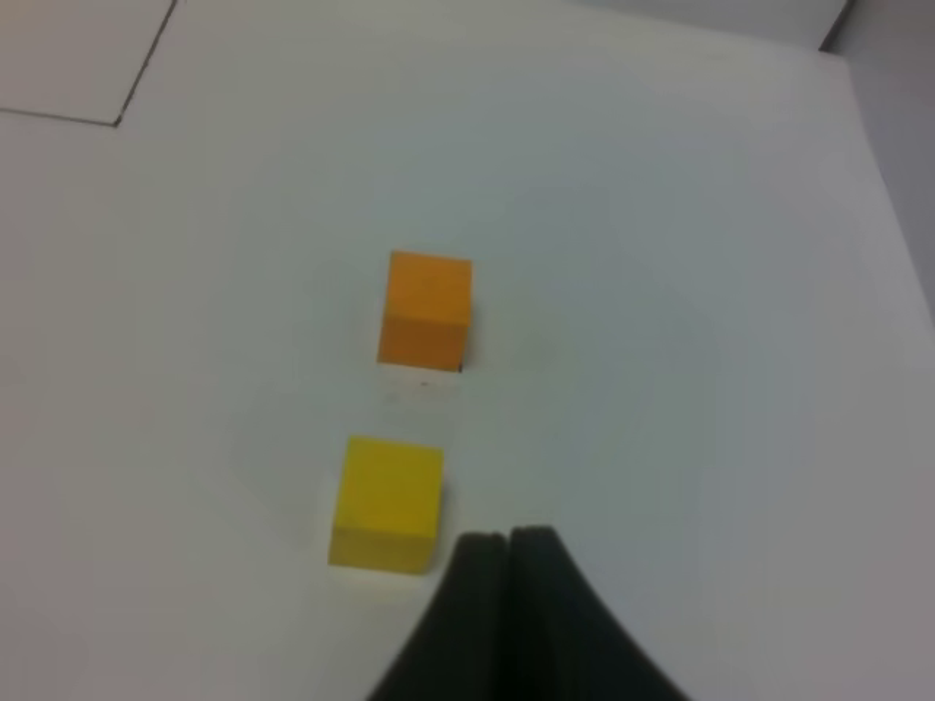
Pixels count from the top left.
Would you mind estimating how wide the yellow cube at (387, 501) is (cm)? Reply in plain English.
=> The true width of the yellow cube at (387, 501) is 4.2 cm.
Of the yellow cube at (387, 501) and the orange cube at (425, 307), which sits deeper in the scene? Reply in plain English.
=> Depth comparison of the yellow cube at (387, 501) and the orange cube at (425, 307): the farther is the orange cube.
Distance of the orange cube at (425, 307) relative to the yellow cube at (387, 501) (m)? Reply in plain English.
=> The Euclidean distance from the yellow cube at (387, 501) to the orange cube at (425, 307) measures 0.102 m.
